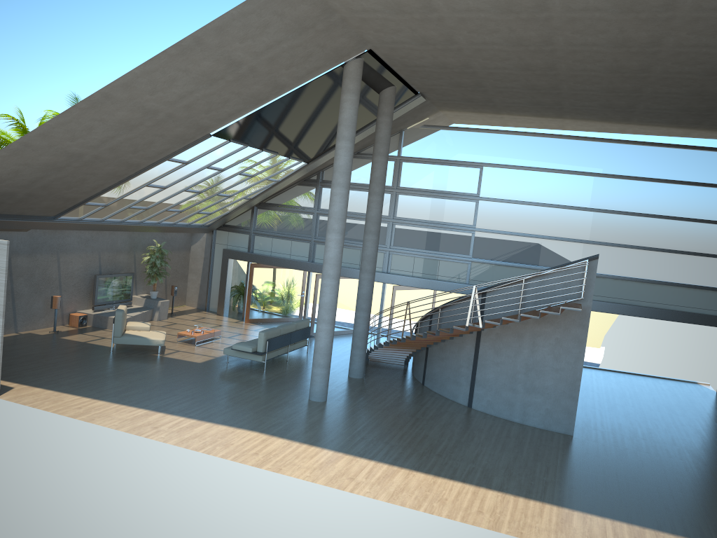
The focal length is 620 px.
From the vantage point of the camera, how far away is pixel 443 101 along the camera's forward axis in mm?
16499

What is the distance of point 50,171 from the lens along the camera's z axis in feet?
40.1

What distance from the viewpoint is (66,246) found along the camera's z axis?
662 inches

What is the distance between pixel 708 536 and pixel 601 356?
13136mm

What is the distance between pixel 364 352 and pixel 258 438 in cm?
498

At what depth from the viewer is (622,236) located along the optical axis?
17.1m

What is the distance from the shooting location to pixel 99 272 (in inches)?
714

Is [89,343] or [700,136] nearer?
[89,343]

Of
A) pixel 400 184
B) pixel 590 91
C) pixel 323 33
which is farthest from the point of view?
pixel 400 184

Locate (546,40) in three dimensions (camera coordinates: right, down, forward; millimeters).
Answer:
(3154, -3835, 10416)

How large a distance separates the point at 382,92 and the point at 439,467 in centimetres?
856

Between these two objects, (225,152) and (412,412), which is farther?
(225,152)

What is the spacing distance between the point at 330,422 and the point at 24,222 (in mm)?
8417

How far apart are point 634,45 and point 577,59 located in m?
1.24

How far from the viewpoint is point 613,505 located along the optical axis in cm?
925

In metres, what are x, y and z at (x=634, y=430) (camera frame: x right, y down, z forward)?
(5.84, 3.42, 13.17)

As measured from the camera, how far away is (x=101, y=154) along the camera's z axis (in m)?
12.3

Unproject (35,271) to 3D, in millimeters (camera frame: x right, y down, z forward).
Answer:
(-8309, 63, 15967)

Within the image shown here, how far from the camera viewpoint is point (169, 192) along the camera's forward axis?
16019mm

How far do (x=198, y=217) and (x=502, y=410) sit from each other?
1129 cm

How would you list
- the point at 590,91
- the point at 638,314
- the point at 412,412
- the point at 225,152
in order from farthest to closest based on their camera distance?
1. the point at 638,314
2. the point at 225,152
3. the point at 590,91
4. the point at 412,412

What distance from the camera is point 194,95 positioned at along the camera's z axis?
444 inches

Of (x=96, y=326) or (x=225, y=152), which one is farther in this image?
(x=96, y=326)
